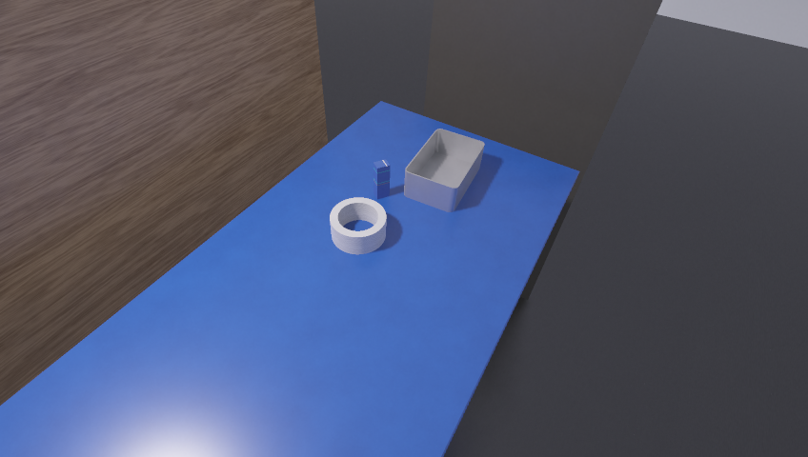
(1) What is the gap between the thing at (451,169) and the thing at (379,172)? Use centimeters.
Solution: 3.2
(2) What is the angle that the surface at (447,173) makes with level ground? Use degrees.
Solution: 0
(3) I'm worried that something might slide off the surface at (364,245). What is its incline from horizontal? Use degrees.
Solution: 90
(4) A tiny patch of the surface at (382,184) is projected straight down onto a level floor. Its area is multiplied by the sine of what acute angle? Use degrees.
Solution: 0
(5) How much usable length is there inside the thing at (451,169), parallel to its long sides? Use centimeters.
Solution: 17.5
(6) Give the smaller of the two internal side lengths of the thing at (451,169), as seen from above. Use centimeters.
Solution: 11.2
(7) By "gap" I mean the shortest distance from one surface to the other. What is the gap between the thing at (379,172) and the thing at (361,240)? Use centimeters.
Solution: 5.2
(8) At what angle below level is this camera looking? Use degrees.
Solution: 46
